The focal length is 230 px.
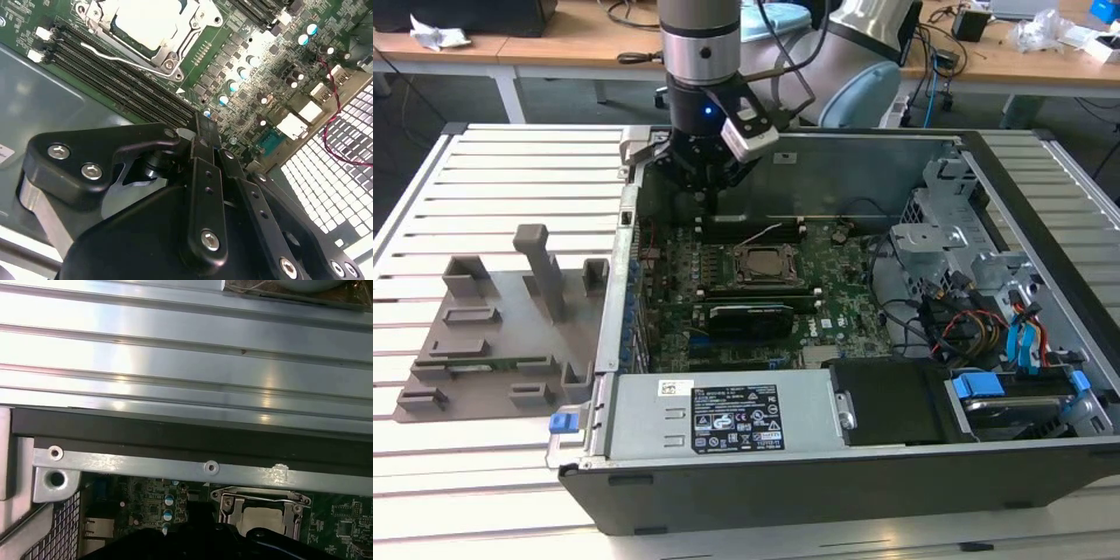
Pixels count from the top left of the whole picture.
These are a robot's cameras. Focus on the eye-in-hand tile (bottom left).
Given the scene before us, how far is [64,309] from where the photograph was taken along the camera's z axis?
0.751ft

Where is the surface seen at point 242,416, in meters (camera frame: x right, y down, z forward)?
(0.063, -0.007, 0.256)

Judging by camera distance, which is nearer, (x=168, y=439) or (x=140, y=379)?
(x=168, y=439)

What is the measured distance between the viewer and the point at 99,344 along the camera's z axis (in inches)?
9.40

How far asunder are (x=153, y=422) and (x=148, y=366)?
187mm

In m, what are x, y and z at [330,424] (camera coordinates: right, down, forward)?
(0.163, 0.002, 0.258)

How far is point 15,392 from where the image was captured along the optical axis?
229 millimetres

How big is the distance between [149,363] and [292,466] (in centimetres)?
20.2

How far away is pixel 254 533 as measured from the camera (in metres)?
0.110

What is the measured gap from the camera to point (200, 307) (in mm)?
245

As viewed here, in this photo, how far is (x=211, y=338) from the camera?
24.8 cm

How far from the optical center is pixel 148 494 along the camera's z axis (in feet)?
0.746

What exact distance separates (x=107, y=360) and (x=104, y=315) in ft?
0.145

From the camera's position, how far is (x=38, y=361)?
22.9 centimetres

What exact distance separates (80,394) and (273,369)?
0.207 m

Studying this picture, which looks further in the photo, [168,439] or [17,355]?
[17,355]

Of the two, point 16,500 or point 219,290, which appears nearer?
point 16,500
